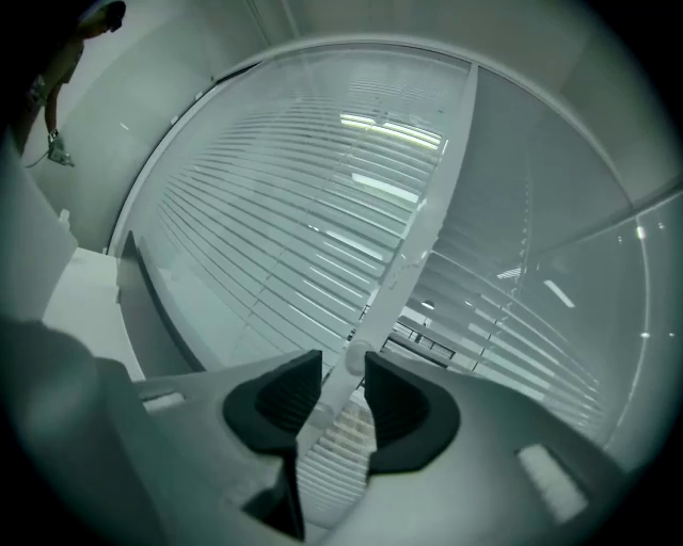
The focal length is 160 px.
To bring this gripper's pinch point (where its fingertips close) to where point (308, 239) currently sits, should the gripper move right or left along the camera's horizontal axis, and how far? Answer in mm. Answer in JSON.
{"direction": "left", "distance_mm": 38}

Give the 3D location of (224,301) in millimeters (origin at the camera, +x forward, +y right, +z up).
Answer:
(214, -181, -46)

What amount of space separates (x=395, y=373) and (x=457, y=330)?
150mm

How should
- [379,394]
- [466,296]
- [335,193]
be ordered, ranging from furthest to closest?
[335,193] > [466,296] > [379,394]

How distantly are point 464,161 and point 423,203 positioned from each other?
0.137 metres

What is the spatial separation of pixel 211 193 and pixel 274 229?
0.215 meters

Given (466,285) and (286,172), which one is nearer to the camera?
(466,285)

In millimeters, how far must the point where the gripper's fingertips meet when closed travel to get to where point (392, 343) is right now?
96

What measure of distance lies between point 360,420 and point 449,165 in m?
0.362

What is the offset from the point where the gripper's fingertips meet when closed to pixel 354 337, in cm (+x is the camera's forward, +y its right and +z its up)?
(6.2, 2.1, -2.0)

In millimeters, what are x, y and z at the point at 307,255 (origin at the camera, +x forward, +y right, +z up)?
(207, -45, 21)

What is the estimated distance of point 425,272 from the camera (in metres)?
0.181

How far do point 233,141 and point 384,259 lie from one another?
1.567 feet

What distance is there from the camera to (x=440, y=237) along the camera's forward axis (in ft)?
0.603

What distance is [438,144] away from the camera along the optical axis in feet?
0.679

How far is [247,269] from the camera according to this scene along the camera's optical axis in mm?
218

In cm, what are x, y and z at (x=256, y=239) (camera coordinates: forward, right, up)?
(22.6, -13.0, 4.9)

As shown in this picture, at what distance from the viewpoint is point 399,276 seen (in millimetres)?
173

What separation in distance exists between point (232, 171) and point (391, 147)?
1.057ft

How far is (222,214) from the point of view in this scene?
0.820 feet

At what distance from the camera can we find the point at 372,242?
195 millimetres

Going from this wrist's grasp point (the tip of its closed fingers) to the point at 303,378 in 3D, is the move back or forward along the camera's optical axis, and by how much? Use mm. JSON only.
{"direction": "back", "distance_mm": 27}

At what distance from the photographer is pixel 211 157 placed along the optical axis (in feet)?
0.994

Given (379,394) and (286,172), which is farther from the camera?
(286,172)

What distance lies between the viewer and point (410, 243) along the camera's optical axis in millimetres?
176

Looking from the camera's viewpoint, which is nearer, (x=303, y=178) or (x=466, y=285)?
(x=466, y=285)

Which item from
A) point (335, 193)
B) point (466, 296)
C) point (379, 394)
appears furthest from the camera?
point (335, 193)
